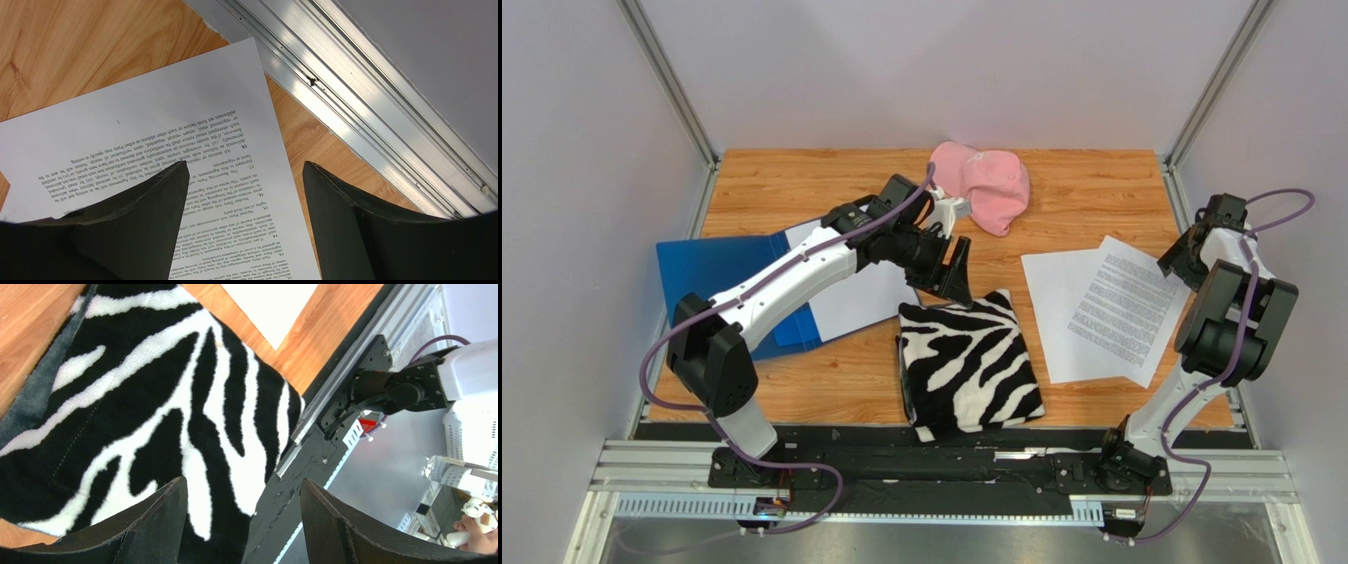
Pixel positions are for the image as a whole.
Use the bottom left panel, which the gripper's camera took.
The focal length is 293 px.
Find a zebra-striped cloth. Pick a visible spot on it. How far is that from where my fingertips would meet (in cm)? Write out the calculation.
Where the fingertips would meet: at (243, 486), depth ≈ 14.9 cm
Zebra-striped cloth: at (155, 398), depth ≈ 25.1 cm
Forward = object depth - fingertip depth = 25.1 - 14.9 = 10.2 cm
Right of the fingertips ≈ -7.6 cm
Down from the fingertips ≈ -6.2 cm
Total distance = sqrt(forward^2 + right^2 + down^2) = sqrt(10.2^2 + (-7.6)^2 + (-6.2)^2) = 14.2 cm
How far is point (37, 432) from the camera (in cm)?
22.1
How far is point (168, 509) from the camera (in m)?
0.109
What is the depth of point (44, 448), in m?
0.215
